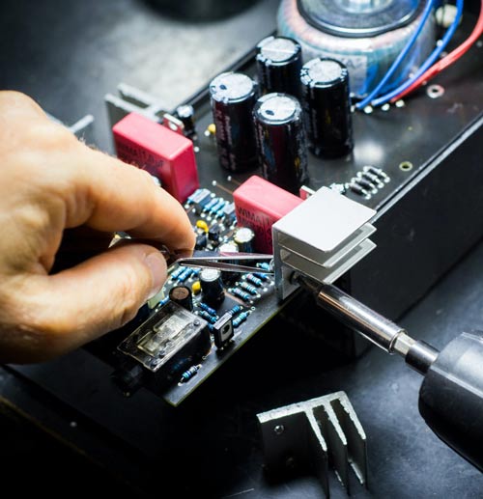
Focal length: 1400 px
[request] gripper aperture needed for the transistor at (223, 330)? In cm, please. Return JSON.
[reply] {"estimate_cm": 0.8}
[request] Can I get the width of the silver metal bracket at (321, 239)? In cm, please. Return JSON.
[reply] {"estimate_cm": 2.7}
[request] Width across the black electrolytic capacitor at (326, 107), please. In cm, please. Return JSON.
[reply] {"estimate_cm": 1.7}
